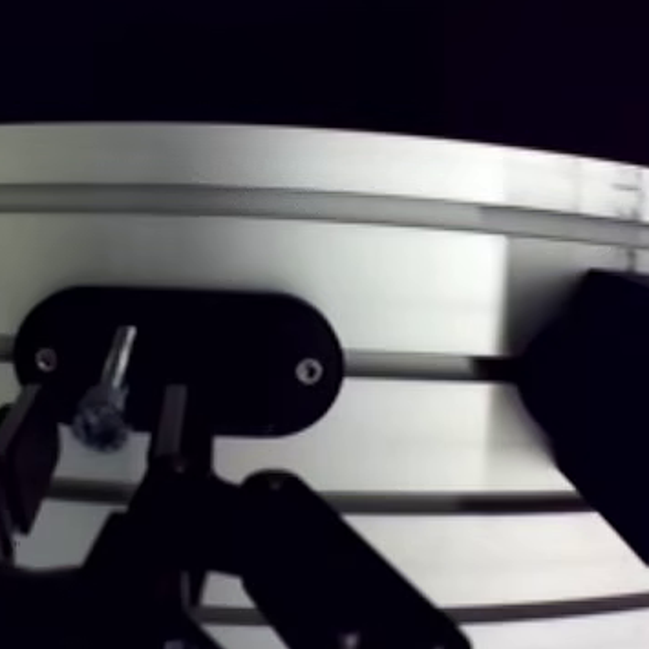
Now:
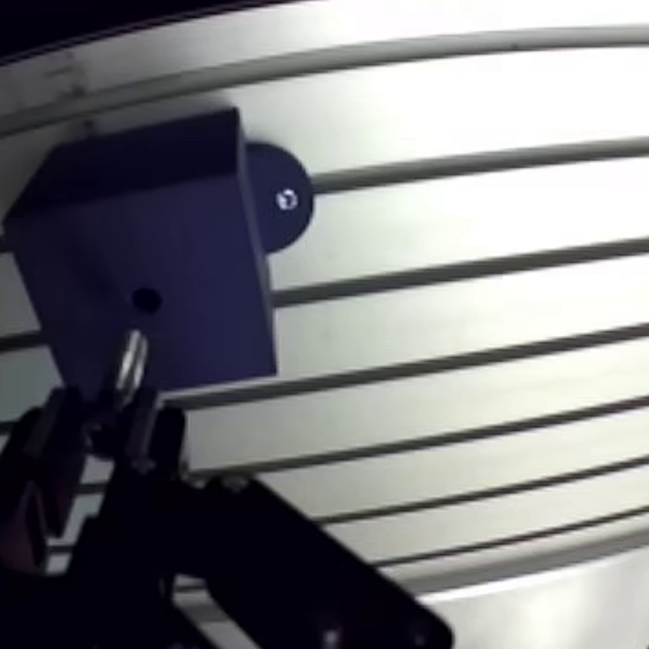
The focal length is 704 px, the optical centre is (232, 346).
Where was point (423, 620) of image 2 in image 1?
on the gripper
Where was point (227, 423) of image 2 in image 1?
[595, 634]
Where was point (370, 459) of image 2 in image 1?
out of view
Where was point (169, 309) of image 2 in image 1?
out of view
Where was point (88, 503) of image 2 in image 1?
out of view
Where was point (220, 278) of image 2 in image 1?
out of view
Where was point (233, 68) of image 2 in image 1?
out of view
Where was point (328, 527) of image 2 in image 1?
out of view
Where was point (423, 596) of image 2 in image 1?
out of view
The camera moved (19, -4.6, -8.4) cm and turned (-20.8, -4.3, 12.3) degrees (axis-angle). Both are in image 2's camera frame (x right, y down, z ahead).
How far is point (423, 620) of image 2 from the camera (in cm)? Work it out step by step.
Match in image 1: it moves with the camera, so can't triangulate
Depth ≈ 9.5 cm
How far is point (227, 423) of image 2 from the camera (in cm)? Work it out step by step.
Match in image 1: (595, 634)
Lens distortion: too large to triangulate
Depth ≈ 34.4 cm
